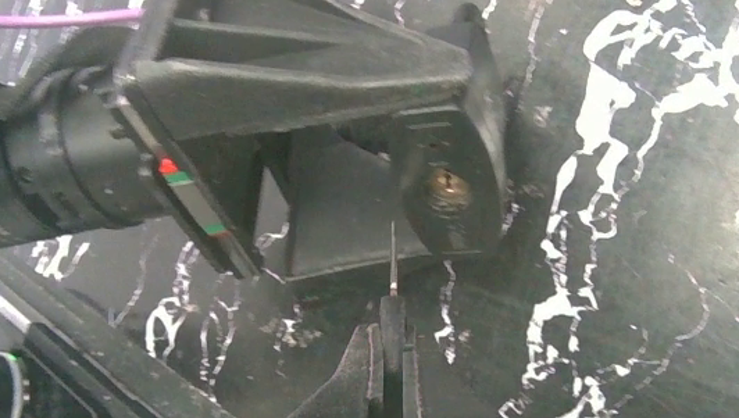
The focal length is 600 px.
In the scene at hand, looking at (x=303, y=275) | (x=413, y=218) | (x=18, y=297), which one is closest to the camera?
(x=413, y=218)

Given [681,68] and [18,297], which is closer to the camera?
[681,68]

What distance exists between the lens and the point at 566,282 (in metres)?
0.207

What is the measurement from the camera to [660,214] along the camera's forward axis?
0.192 metres

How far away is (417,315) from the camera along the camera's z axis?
240mm

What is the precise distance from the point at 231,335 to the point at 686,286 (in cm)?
21.2

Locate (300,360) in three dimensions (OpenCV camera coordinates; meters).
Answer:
(-0.031, 0.069, 0.272)

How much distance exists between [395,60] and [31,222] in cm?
14.7

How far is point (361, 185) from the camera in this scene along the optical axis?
0.216 metres

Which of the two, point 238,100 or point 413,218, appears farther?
point 413,218

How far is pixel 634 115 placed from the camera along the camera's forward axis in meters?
0.204

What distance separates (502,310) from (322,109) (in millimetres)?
107

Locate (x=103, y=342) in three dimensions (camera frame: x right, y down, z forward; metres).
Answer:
(-0.163, 0.082, 0.373)

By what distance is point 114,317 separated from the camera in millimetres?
367

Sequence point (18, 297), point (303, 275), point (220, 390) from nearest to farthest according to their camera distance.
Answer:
point (303, 275) < point (220, 390) < point (18, 297)

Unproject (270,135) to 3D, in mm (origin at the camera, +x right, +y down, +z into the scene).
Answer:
(-35, -26, 222)

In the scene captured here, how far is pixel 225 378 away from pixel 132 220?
113 millimetres

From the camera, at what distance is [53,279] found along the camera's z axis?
16.53 inches

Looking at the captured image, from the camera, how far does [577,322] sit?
0.201 metres

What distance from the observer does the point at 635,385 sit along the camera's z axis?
0.186 m

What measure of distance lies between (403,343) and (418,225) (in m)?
0.063

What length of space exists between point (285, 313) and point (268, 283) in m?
0.019

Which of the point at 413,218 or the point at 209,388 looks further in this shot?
the point at 209,388
